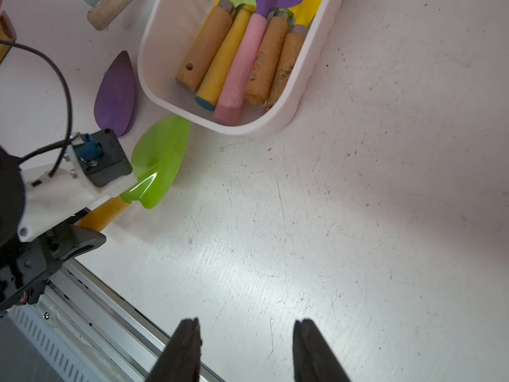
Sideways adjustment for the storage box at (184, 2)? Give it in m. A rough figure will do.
0.07 m to the left

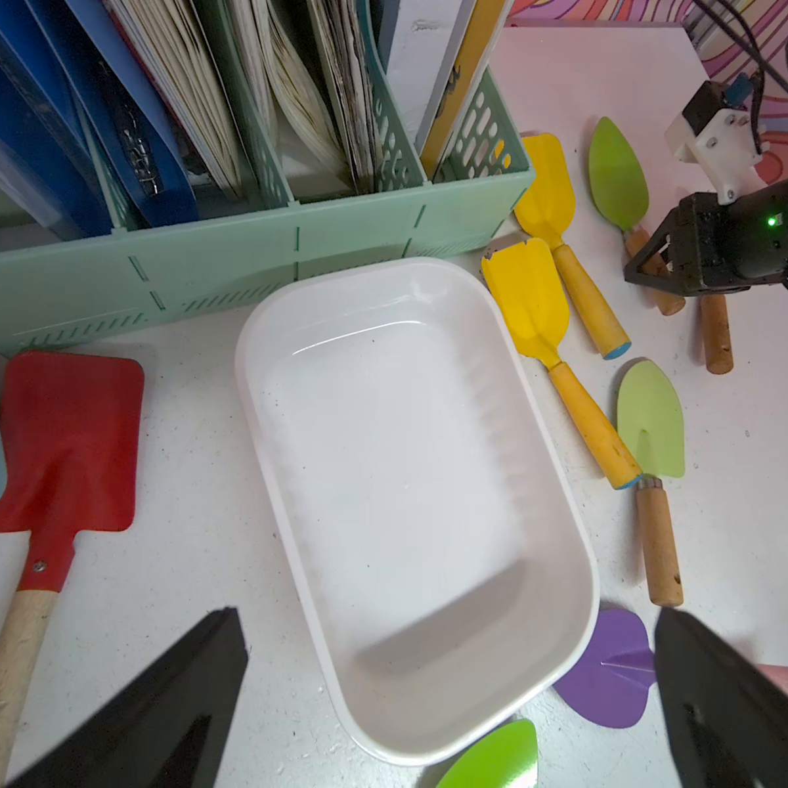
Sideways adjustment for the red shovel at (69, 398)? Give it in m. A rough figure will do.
0.21 m to the left

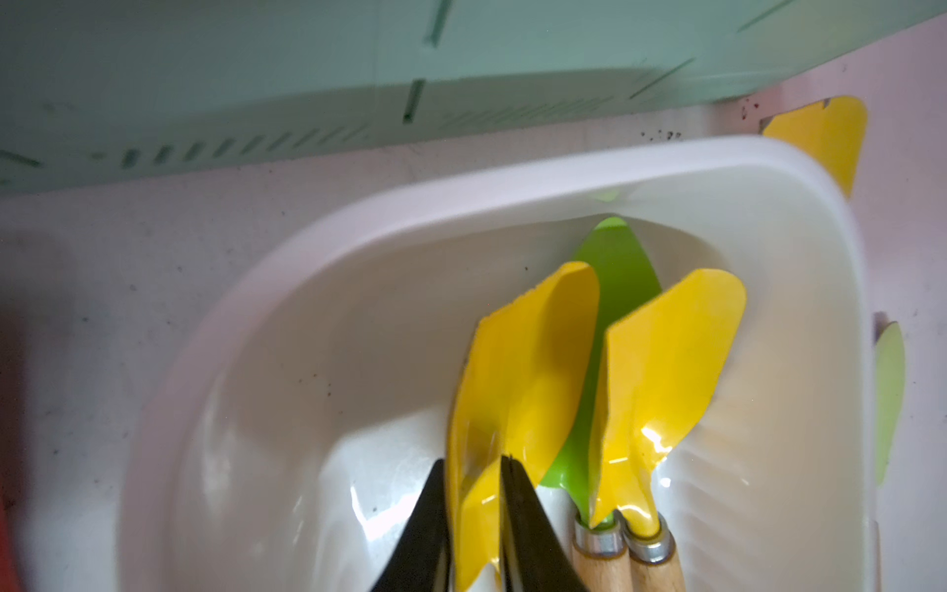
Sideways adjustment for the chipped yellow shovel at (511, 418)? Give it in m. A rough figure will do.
0.01 m to the right

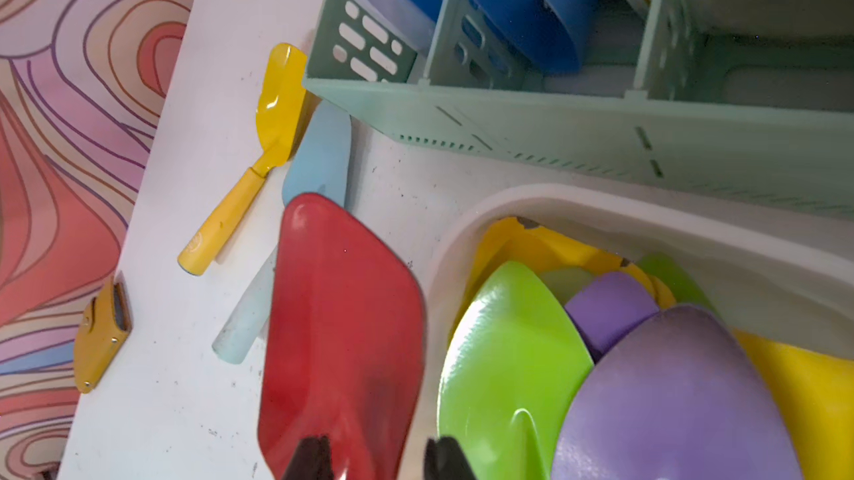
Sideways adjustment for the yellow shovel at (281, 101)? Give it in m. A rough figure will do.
0.09 m to the left

